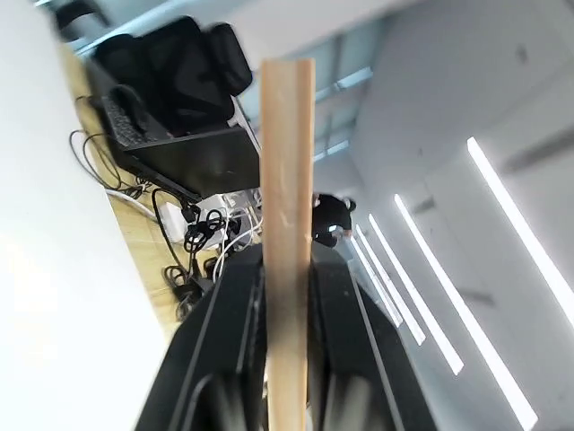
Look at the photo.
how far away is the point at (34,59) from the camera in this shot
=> about 406 mm
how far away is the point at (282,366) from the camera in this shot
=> about 86 mm
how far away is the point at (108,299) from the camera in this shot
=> about 340 mm
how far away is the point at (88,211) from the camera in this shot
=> about 381 mm
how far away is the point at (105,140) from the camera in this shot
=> about 514 mm
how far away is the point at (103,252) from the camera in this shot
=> about 371 mm
